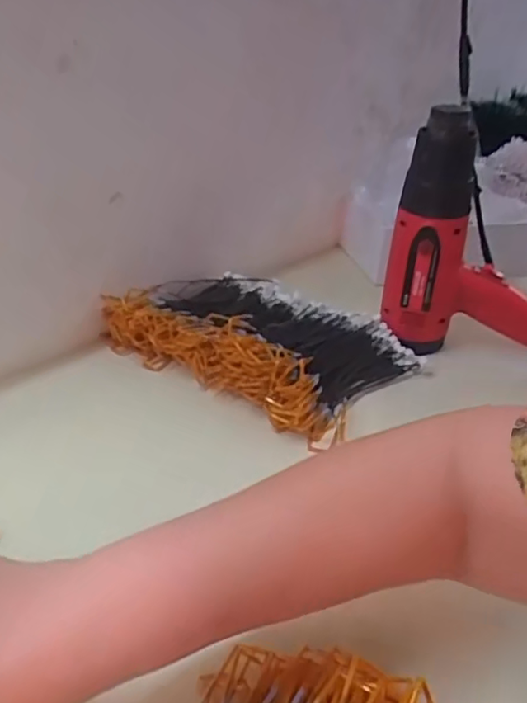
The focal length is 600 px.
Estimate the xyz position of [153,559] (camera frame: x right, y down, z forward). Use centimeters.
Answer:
(-4.9, 9.2, 26.6)

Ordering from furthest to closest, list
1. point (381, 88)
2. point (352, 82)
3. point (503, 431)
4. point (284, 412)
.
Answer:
point (381, 88), point (352, 82), point (284, 412), point (503, 431)

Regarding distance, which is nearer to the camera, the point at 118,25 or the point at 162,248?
the point at 118,25

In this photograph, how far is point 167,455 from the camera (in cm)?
50.5

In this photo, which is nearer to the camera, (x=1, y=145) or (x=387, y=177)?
(x=1, y=145)

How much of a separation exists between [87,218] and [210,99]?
0.881ft

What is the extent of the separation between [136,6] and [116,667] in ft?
1.813

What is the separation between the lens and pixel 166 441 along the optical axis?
0.518 metres

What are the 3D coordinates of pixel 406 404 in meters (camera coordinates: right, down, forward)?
(0.137, 0.051, 0.576)

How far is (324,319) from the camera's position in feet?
2.148

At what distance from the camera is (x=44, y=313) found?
59.9 cm

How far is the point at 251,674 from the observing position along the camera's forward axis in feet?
1.075

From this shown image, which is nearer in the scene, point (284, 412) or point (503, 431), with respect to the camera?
point (503, 431)

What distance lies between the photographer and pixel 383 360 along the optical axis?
60.2 centimetres

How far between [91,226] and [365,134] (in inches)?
16.77

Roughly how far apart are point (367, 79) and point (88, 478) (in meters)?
0.718

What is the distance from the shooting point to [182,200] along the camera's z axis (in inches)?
27.46

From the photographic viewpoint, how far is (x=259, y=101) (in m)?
0.779

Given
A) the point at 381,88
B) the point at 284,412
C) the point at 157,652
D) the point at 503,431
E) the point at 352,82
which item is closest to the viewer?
the point at 157,652

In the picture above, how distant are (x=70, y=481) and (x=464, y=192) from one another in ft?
1.429

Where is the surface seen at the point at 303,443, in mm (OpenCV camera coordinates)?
(34, 78, 509)

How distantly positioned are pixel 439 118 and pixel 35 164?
38.4 centimetres

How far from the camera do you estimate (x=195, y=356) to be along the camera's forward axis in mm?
572
